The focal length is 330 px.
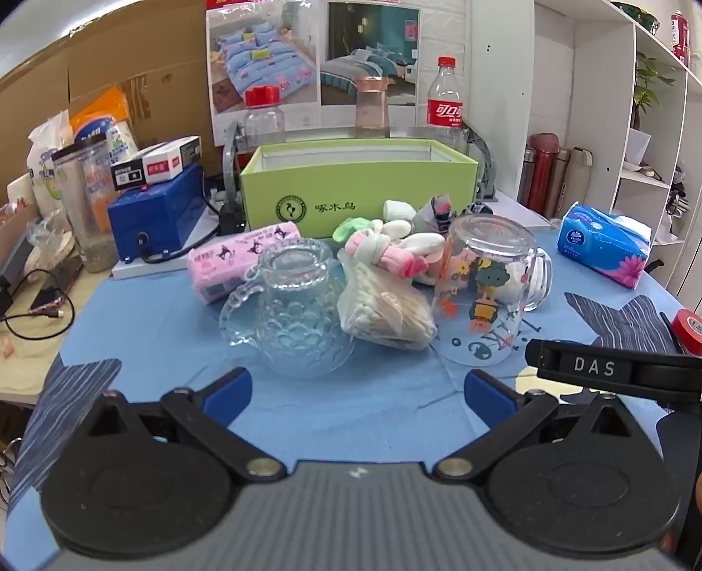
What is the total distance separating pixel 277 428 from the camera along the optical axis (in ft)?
0.65

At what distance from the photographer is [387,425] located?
0.20m

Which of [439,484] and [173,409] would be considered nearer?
[439,484]

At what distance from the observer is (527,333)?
270 millimetres

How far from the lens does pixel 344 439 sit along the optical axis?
19.3 cm

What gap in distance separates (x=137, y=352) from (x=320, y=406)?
0.18 m

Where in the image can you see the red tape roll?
[689, 330]

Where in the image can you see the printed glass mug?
[487,289]

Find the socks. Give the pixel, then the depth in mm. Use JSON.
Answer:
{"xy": [397, 245], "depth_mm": 263}

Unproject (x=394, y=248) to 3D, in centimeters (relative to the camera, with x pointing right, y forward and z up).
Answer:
(2.6, 25.7, 3.5)

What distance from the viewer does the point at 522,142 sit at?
0.47m

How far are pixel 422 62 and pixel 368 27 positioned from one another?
131 millimetres

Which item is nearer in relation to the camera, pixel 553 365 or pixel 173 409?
pixel 173 409

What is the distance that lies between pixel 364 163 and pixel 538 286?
0.723 ft

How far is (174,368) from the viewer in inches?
9.28

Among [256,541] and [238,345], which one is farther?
[238,345]

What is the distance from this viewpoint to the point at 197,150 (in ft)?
1.50

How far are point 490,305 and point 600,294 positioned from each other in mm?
225

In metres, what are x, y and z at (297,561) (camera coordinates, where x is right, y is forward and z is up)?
(-0.009, 0.036, -0.040)

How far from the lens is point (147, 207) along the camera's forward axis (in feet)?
1.08
